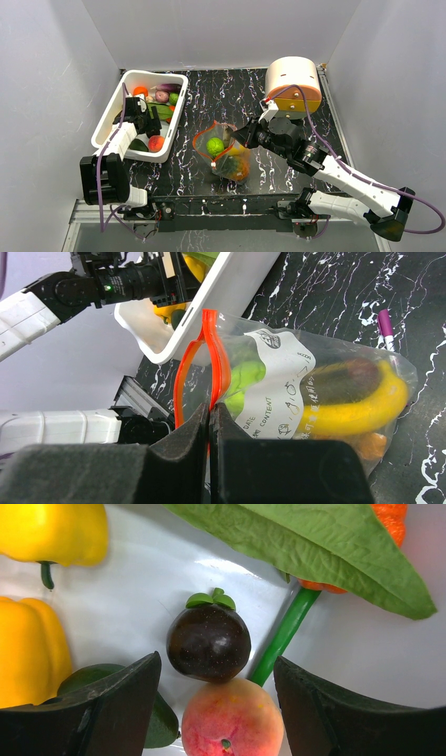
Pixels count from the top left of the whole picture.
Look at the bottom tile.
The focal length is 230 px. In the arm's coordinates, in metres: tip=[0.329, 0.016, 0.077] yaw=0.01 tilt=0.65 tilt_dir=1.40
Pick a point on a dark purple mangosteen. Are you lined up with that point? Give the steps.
Dark purple mangosteen: pixel (208, 641)
Going straight down, the gripper lands at: (214, 658)
Error right in the picture ≈ -0.004 m
Error up in the picture ≈ 0.011 m
Picture right, in the arm's axes = (cos(yaw), sin(yaw)) = (cos(0.01), sin(0.01)) = (1.000, 0.010)
Picture up, in the arm's axes = (-sin(yaw), cos(yaw)) = (-0.010, 1.000)
Move = error right × picture right + error up × picture up = -0.004 × (1.000, 0.010) + 0.011 × (-0.010, 1.000) = (-0.004, 0.011) m
Goal = tip + move = (0.329, 0.016) + (-0.004, 0.011) = (0.325, 0.027) m
Distance to move = √((-0.004)² + 0.011²) = 0.012 m
Lined up (within 0.02 m)? 0.012 < 0.02, so yes
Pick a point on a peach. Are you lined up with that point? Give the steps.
Peach: pixel (232, 718)
Going straight down, the gripper lands at: (214, 658)
Error right in the picture ≈ 0.011 m
Error up in the picture ≈ -0.041 m
Picture right, in the arm's axes = (cos(yaw), sin(yaw)) = (cos(0.01), sin(0.01)) = (1.000, 0.010)
Picture up, in the arm's axes = (-sin(yaw), cos(yaw)) = (-0.010, 1.000)
Move = error right × picture right + error up × picture up = 0.011 × (1.000, 0.010) + (-0.041) × (-0.010, 1.000) = (0.011, -0.041) m
Goal = tip + move = (0.329, 0.016) + (0.011, -0.041) = (0.340, -0.025) m
Distance to move = √(0.011² + (-0.041)²) = 0.042 m
Lined up (within 0.02 m)? 0.042 ≥ 0.02, so no
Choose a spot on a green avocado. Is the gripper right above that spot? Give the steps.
Green avocado: pixel (157, 716)
Going straight down, the gripper lands at: (214, 658)
Error right in the picture ≈ -0.044 m
Error up in the picture ≈ -0.054 m
Picture right, in the arm's axes = (cos(yaw), sin(yaw)) = (cos(0.01), sin(0.01)) = (1.000, 0.010)
Picture up, in the arm's axes = (-sin(yaw), cos(yaw)) = (-0.010, 1.000)
Move = error right × picture right + error up × picture up = -0.044 × (1.000, 0.010) + (-0.054) × (-0.010, 1.000) = (-0.043, -0.054) m
Goal = tip + move = (0.329, 0.016) + (-0.043, -0.054) = (0.286, -0.038) m
Distance to move = √((-0.043)² + (-0.054)²) = 0.069 m
Lined up (within 0.02 m)? 0.069 ≥ 0.02, so no
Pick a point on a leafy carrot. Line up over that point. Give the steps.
Leafy carrot: pixel (389, 517)
Going straight down, the gripper lands at: (214, 658)
Error right in the picture ≈ 0.102 m
Error up in the picture ≈ 0.087 m
Picture right, in the arm's axes = (cos(yaw), sin(yaw)) = (cos(0.01), sin(0.01)) = (1.000, 0.010)
Picture up, in the arm's axes = (-sin(yaw), cos(yaw)) = (-0.010, 1.000)
Move = error right × picture right + error up × picture up = 0.102 × (1.000, 0.010) + 0.087 × (-0.010, 1.000) = (0.101, 0.088) m
Goal = tip + move = (0.329, 0.016) + (0.101, 0.088) = (0.430, 0.104) m
Distance to move = √(0.101² + 0.088²) = 0.134 m
Lined up before the move (within 0.02 m)? 0.134 ≥ 0.02, so no
